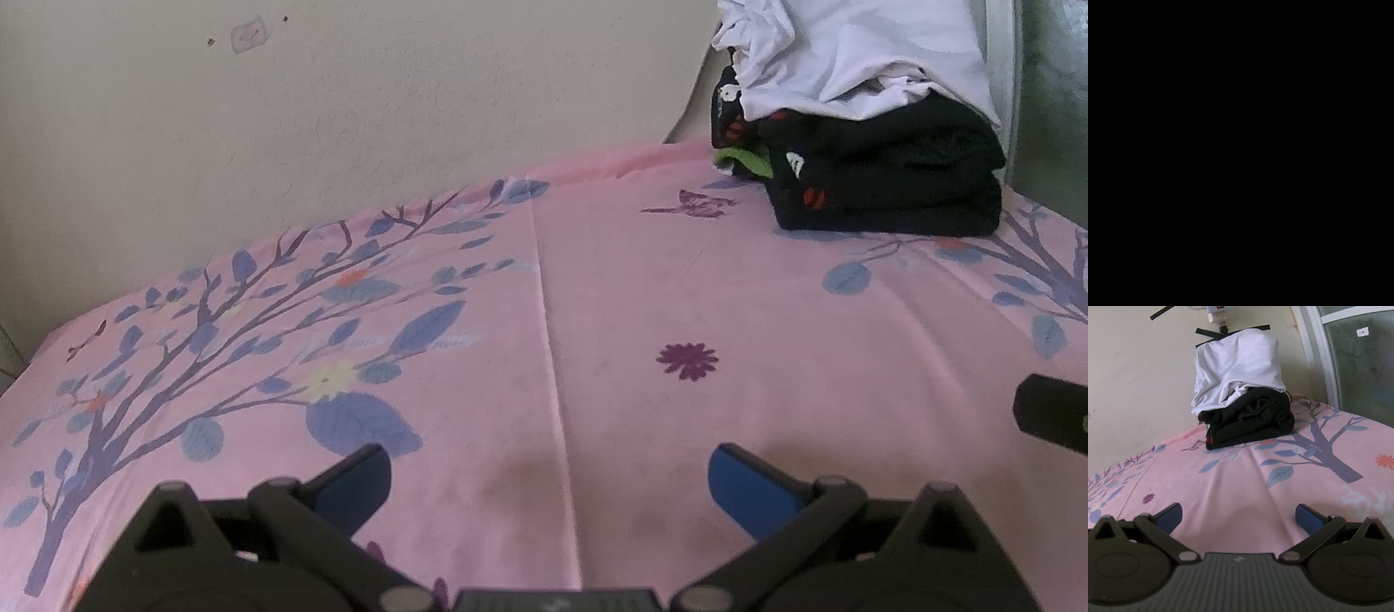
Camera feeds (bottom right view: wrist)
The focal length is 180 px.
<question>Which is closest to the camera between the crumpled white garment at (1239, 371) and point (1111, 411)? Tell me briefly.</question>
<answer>the crumpled white garment at (1239, 371)</answer>
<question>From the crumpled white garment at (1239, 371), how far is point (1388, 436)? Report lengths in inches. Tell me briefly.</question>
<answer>roughly 10.2 in</answer>
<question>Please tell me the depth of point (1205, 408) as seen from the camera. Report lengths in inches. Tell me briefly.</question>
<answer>Estimated at 11.4 in.</answer>
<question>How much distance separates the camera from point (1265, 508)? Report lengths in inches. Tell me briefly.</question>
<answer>6.4 in.</answer>
